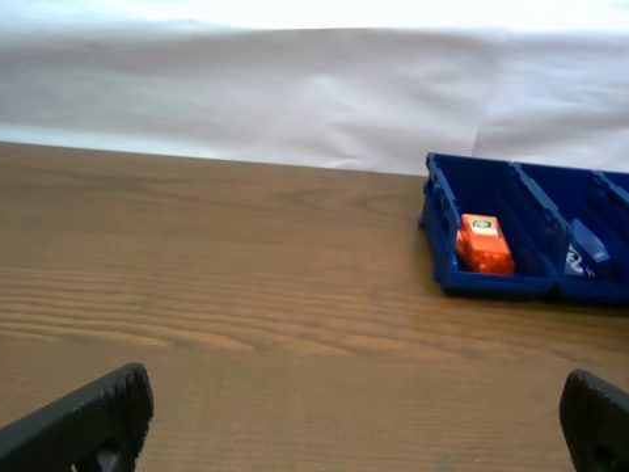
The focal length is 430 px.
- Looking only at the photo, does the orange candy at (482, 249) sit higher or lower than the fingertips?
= higher
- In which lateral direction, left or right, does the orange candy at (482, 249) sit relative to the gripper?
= right
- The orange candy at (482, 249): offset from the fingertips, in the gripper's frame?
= right: 10.6 cm, then down: 10.9 cm, then forward: 27.8 cm
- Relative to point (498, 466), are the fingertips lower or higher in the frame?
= higher
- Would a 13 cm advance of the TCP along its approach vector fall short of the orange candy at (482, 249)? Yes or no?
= yes
